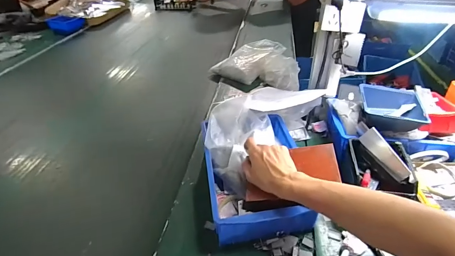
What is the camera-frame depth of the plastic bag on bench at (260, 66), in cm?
111.5
